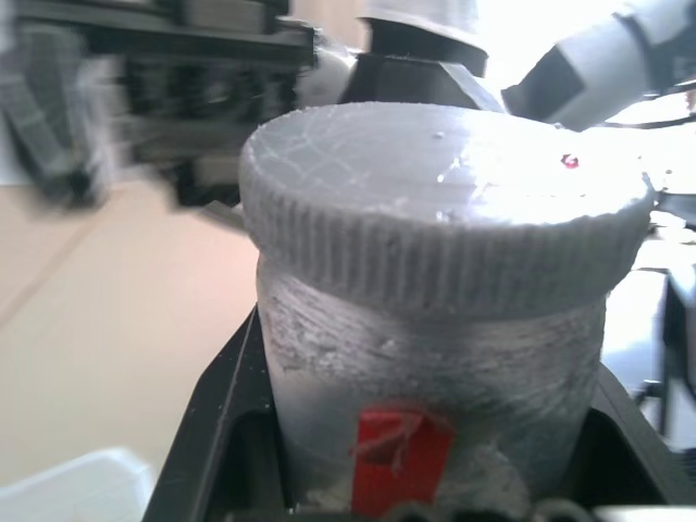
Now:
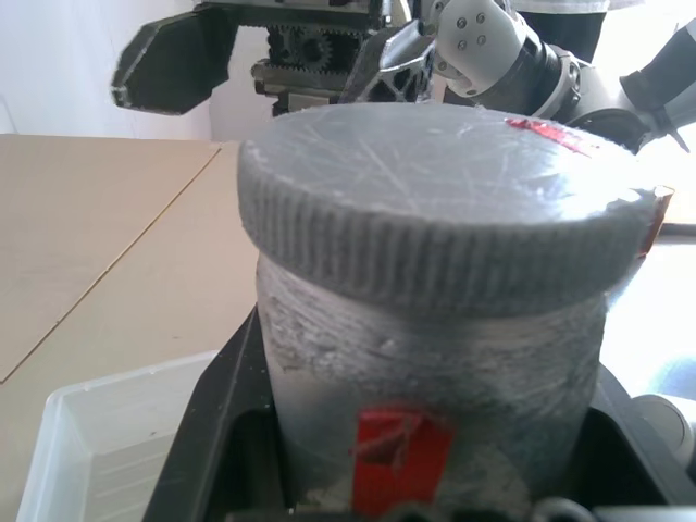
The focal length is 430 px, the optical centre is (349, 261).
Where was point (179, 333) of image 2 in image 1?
[59, 420]
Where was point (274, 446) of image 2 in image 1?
on the gripper
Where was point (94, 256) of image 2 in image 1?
out of view
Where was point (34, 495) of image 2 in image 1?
out of view
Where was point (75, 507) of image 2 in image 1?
out of view
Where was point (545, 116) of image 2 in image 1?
hidden
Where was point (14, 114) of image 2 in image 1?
out of view
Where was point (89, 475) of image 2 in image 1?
out of view
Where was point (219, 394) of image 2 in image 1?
on the gripper
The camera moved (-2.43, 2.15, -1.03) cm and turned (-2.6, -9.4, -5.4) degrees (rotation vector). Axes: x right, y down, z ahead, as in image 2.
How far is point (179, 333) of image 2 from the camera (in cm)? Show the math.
Match in image 1: (59, 420)
Lens distortion: too large to triangulate
Depth ≈ 32.3 cm
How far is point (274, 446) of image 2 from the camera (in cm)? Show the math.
Match in image 1: it moves with the camera, so can't triangulate
Depth ≈ 6.2 cm
